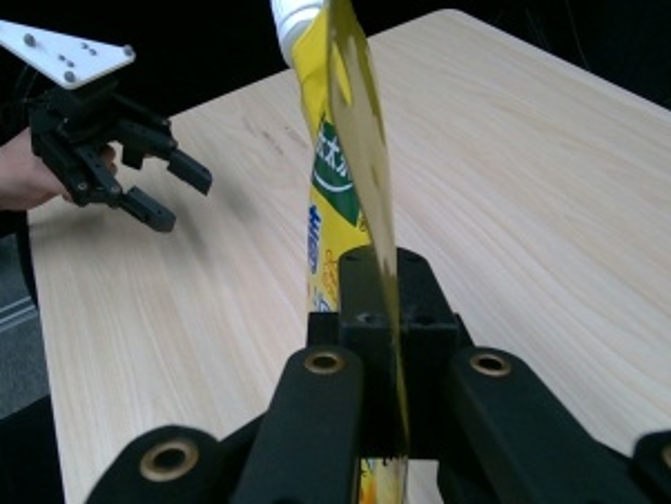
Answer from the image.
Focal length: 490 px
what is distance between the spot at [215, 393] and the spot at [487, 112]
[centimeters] Straight line: 38.3 cm.
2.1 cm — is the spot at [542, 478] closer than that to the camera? no
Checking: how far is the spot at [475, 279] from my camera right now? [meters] Around 0.373 m.
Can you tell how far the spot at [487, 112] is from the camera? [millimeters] That's 507 mm.
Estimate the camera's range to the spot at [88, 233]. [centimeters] That's 47.3 cm.
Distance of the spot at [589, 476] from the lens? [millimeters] Looks like 50 mm.
